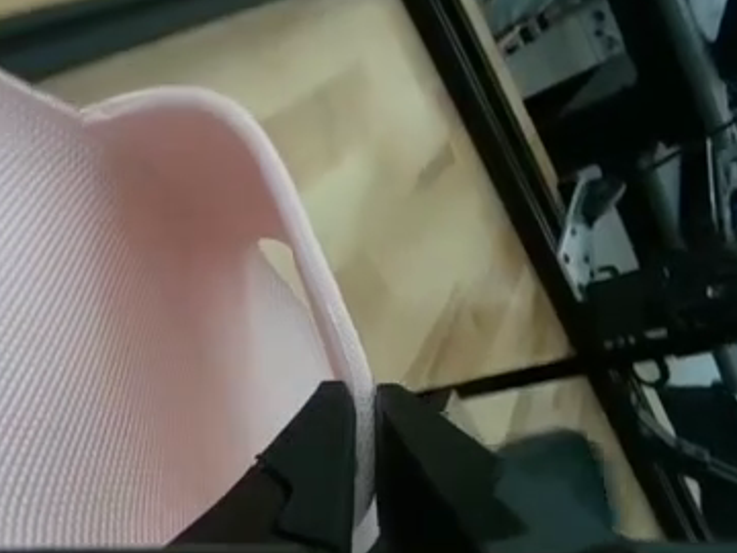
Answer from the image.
point [506, 269] further from lens than point [387, 310] yes
How far would I have to move to get from point [506, 269] to point [574, 304] in a straight line? 10.1 cm
How far is point [435, 468] from me, looking through this camera? 7.5 cm
Next: point [140, 15] or point [488, 338], which is closer to the camera? point [140, 15]
